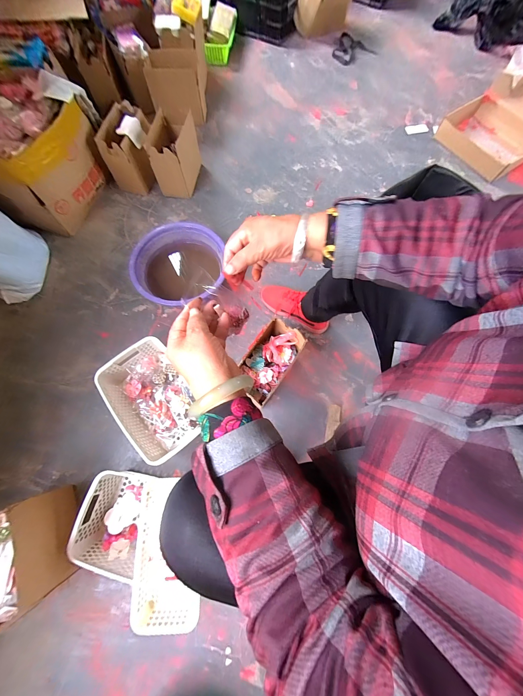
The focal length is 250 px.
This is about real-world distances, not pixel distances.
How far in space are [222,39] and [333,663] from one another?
2066 millimetres

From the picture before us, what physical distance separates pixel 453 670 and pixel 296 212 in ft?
3.66

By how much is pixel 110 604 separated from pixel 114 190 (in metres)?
1.33

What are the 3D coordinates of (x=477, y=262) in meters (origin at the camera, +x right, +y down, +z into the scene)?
(0.235, -0.093, 0.275)

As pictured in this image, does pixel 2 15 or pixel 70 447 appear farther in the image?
pixel 2 15

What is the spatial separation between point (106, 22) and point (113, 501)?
71.38 inches

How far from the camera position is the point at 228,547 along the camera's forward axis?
0.715 ft

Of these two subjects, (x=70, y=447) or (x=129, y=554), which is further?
(x=70, y=447)

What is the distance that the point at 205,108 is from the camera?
1140 millimetres

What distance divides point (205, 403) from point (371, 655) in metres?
0.20

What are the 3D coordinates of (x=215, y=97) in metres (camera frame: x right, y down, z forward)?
(-0.219, -1.206, 1.209)

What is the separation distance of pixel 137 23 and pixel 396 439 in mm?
1830

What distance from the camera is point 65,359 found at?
2.552ft

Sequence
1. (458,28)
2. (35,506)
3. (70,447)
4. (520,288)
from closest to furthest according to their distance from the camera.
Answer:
(520,288), (35,506), (70,447), (458,28)

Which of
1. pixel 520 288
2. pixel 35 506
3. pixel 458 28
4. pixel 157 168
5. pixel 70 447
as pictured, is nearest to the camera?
pixel 520 288

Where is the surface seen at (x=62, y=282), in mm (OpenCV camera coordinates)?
(-687, -225, 870)

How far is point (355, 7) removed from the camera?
1432 mm

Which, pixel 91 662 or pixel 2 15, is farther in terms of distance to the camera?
pixel 2 15

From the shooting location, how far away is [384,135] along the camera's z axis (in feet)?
3.73

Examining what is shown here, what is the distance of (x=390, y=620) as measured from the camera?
0.16 m

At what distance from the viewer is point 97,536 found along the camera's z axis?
61.9cm

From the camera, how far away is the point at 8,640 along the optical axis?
0.56 metres

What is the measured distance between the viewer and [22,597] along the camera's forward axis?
1.557 feet
